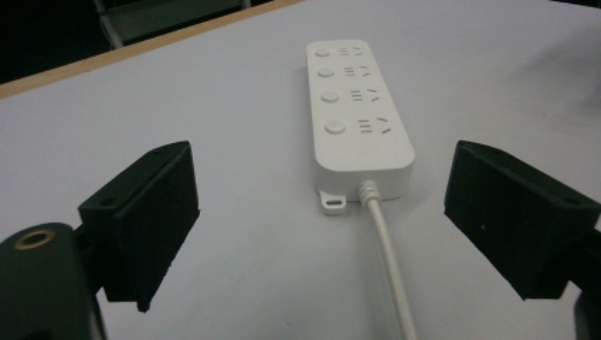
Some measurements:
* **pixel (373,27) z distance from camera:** 44.0 centimeters.
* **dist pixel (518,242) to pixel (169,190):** 8.9 centimeters.
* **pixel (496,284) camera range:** 17.2 centimeters.
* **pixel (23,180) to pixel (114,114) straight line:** 10.0 centimeters.
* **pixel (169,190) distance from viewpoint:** 8.3 centimeters.
